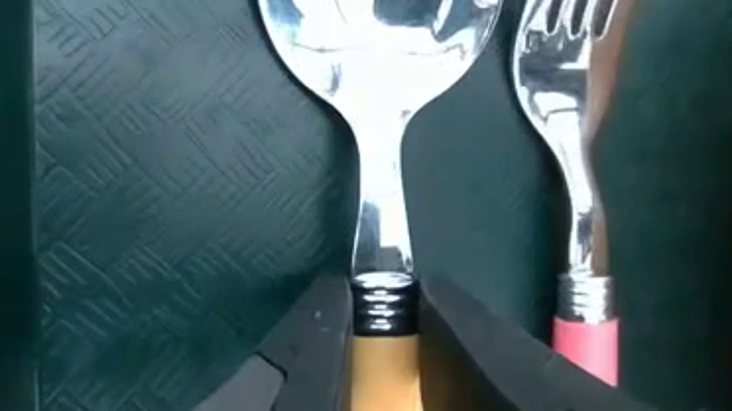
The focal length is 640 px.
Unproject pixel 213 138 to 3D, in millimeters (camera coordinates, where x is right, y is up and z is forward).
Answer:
(-24, 10, 98)

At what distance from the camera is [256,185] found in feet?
0.332

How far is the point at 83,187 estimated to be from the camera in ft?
0.294

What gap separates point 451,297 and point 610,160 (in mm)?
60

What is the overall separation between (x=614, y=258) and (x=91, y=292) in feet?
0.333

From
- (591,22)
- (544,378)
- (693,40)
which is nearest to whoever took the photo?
(544,378)

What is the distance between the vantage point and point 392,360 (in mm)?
101

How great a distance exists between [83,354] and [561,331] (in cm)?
8.2

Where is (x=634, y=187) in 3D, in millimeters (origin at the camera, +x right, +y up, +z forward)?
(55, 4, 137)

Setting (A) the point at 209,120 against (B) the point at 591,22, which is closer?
(A) the point at 209,120

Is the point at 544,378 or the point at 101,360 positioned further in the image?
the point at 101,360

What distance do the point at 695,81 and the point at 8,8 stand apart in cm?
13.4

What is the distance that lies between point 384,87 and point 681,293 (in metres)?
0.086

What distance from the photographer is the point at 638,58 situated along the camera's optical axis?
0.135m

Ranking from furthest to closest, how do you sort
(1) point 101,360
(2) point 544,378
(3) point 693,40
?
(3) point 693,40 > (1) point 101,360 > (2) point 544,378

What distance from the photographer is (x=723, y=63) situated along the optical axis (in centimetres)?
14.6

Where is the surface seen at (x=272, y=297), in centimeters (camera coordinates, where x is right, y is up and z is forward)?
(-1.5, -1.5, 10.3)

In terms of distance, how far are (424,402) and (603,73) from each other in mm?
69

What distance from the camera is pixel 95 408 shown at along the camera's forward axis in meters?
0.092

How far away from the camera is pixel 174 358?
96mm

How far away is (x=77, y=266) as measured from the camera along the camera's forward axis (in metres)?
0.090

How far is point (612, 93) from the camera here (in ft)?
0.435
